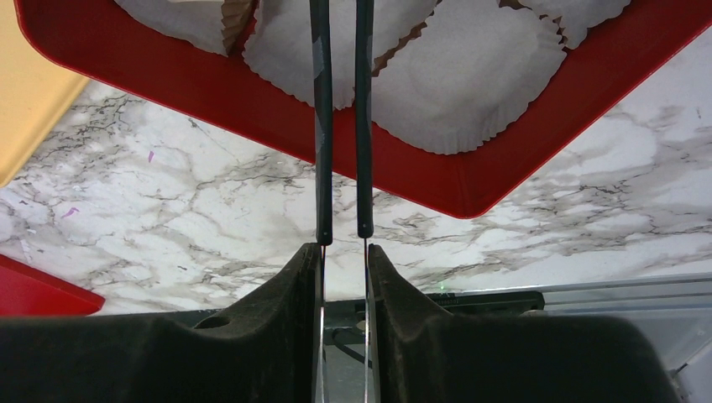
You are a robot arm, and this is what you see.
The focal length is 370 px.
Suppose the marble at (156, 210) gets packed so it sits right over the white paper liner at (458, 84). In the photo, does the marble at (156, 210) move right or left?
Answer: right
Would a rightward sideways sweep of the gripper, in the camera's view, be the direction that could clip the white paper liner at (458, 84)?
Answer: yes
Sweeping sideways from the photo's centre, which direction gets you to the red box at (80, 31) before you hit the edge, left or right?
Answer: left
If you ran a tape measure from the lens to each object, which of the marble at (156, 210) or the white paper liner at (458, 84) would give the larger reading?
Answer: the marble
If pixels are streamed from the bottom row upward, does the white paper liner at (458, 84) arrive before the marble at (156, 210)?
Answer: no
